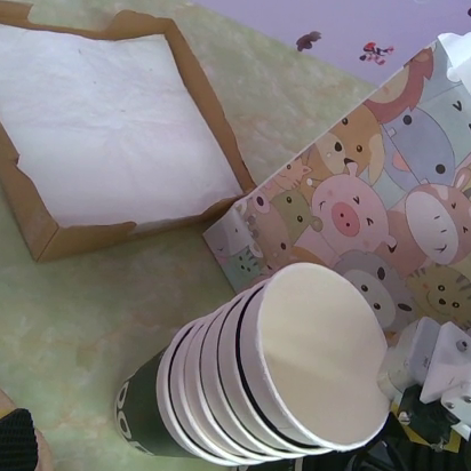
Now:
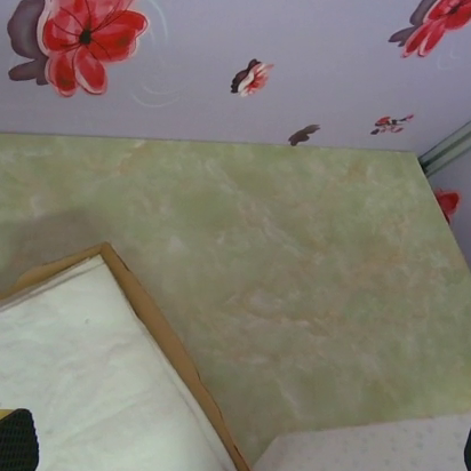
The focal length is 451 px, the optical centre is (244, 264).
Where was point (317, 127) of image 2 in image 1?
[319, 35]
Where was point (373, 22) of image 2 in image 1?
out of view
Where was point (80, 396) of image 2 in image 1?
[143, 103]
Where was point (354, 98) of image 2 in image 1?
[349, 13]
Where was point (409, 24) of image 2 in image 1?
out of view
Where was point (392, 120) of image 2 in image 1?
[377, 48]
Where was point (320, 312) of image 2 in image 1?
hidden
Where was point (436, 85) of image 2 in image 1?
[411, 18]
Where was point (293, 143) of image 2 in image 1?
[299, 48]
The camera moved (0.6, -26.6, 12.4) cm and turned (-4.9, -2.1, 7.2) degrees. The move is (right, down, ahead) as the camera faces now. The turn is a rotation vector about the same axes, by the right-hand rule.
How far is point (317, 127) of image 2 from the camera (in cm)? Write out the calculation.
In image 1: (319, 35)
Lens distortion: small
Corrected for the turn = (319, 35) rotated by (4.9, 2.1, -7.2) degrees = (307, -27)
Parallax in y = -27 - 127 = -154 px
Pixels from centre = -27 - 264 = -291 px
Depth = (focal length * move down - pixels from centre * move ahead) / parallax = (451 * (-26.6) - (-291) * 12.4) / (-154) = (-11996.6 - (-3608.4)) / (-154) = -8388.2 / (-154) = 54.5 cm
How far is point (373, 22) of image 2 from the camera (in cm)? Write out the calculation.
In image 1: out of view, so can't triangulate
Estimated depth ~ 39.9 cm
